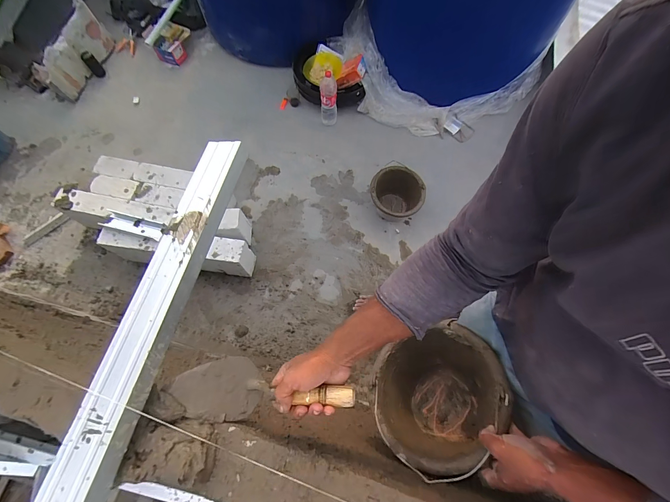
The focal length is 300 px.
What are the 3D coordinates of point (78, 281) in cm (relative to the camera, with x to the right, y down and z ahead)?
(-114.0, 13.3, 132.3)

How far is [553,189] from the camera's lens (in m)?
0.220

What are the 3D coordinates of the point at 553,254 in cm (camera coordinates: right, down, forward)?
(17.2, 0.3, 23.3)

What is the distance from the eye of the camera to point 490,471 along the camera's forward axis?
0.442m

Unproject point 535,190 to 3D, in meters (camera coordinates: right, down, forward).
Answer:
(0.166, -0.051, 0.247)

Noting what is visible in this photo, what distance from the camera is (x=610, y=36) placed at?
0.549ft

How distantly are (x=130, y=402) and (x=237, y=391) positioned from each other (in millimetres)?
145

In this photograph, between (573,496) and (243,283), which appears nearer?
(573,496)

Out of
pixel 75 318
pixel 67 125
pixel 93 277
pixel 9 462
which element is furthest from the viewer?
pixel 67 125

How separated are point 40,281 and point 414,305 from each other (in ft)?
5.463

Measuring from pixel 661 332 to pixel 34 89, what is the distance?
262.2 cm

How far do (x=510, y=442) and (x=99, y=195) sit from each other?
1592 mm

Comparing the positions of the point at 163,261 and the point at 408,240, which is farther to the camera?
the point at 408,240

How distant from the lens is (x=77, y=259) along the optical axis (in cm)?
136.8

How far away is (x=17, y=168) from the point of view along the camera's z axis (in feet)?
5.080

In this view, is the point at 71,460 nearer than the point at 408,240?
Yes

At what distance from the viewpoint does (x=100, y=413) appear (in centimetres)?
39.9

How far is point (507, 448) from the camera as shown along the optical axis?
15.99 inches

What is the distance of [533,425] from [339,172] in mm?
1293

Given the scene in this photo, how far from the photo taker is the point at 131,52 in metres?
1.814

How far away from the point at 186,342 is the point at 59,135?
1.401 m

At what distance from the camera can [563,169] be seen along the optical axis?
200 millimetres

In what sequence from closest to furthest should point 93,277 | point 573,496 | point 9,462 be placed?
point 573,496, point 9,462, point 93,277
